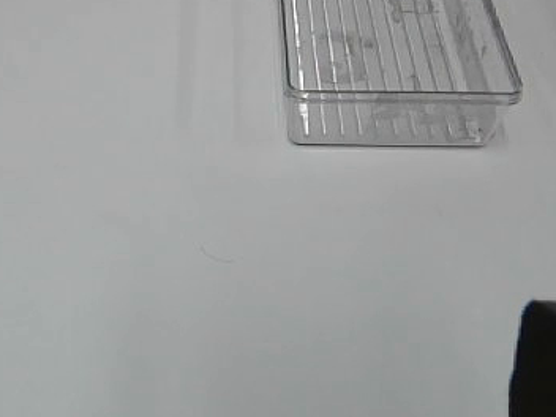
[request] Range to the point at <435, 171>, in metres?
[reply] 0.477 metres
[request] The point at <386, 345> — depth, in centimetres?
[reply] 40.3 centimetres
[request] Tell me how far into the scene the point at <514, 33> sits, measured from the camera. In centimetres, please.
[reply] 56.0 centimetres
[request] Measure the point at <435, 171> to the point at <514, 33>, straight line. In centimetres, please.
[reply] 14.9 centimetres
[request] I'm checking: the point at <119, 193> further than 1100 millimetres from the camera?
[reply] No
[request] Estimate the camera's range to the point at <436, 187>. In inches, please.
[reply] 18.5 inches
